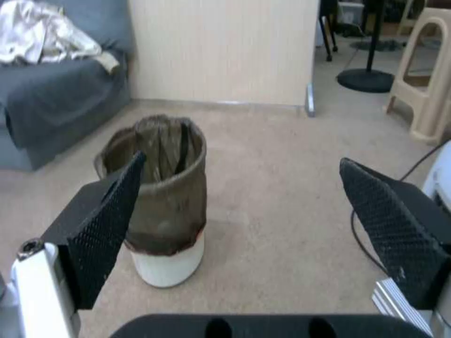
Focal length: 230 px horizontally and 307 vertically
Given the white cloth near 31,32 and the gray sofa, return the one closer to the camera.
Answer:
the gray sofa
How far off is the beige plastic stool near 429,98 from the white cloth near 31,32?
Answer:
approximately 1912 millimeters
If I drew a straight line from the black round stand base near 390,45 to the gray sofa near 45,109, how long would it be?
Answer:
approximately 3283 millimeters
